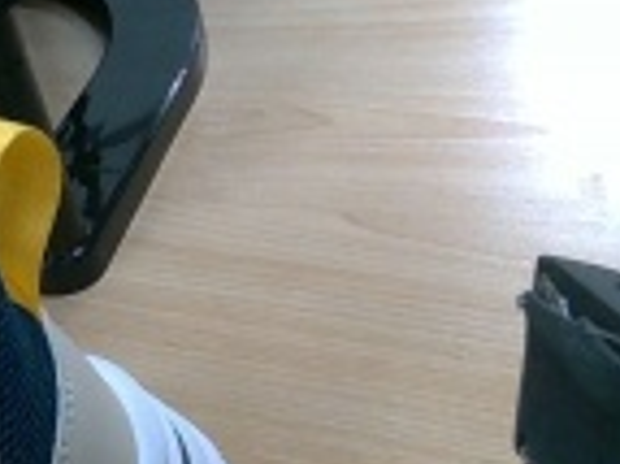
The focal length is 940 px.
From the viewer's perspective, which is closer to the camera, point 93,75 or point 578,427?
point 578,427

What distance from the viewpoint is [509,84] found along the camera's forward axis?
0.344 m

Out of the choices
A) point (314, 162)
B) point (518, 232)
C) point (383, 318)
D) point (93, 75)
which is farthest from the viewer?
point (93, 75)

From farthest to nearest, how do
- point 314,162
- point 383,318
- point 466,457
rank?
1. point 314,162
2. point 383,318
3. point 466,457

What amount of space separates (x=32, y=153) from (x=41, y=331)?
32 mm

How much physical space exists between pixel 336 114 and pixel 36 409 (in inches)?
8.26

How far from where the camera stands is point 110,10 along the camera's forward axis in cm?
39.0

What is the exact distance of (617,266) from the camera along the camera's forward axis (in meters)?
0.273

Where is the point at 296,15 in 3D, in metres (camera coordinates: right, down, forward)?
(-0.007, -0.090, 0.398)

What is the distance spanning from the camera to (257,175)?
0.318m

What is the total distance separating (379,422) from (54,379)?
103mm

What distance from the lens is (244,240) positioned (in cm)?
29.3

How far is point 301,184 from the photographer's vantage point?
1.023 ft

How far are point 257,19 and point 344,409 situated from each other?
20.7 cm

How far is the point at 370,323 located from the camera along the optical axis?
0.264m

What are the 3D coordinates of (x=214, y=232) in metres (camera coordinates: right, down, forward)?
(-0.031, 0.000, 0.298)

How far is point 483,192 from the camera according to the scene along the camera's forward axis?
0.988 feet

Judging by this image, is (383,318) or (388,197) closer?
(383,318)

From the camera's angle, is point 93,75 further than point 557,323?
Yes

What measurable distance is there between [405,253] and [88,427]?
0.139 meters

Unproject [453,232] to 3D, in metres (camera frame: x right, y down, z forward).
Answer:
(0.041, 0.000, 0.289)

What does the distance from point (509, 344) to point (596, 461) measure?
16.5cm

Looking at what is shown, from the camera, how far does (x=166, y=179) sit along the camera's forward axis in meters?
0.321
